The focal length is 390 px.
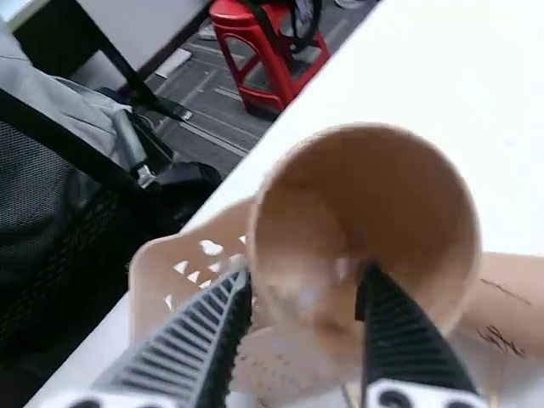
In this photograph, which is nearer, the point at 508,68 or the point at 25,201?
the point at 508,68

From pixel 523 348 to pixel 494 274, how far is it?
0.05m

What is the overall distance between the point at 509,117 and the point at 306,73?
0.95 meters

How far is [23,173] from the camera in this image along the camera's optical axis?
51.5 centimetres

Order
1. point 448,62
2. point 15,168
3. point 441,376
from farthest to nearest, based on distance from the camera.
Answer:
1. point 15,168
2. point 448,62
3. point 441,376

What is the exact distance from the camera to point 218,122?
145.5cm

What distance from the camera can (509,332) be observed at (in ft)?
0.76

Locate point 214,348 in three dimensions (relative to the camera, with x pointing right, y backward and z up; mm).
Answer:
(-11, -91, -35)

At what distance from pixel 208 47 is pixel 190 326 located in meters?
1.74

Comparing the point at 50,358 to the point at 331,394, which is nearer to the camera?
the point at 331,394

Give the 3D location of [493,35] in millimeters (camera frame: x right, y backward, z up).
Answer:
(208, -351, 149)

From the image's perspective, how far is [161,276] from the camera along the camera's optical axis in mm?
235

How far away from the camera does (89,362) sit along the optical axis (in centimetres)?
37.2

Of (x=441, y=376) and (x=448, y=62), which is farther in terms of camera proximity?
(x=448, y=62)

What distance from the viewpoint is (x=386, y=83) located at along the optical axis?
1.192 feet

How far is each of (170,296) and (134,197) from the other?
424mm

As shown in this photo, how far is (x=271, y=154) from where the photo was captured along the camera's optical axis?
375mm

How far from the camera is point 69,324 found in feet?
2.23

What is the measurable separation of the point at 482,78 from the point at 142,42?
1676 mm

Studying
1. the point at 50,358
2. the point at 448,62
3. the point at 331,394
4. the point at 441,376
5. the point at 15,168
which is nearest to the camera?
the point at 441,376

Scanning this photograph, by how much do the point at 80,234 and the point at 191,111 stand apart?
1.00 metres

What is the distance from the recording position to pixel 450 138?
321 mm

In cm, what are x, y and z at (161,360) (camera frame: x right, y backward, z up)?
(-2.3, -8.6, -3.6)
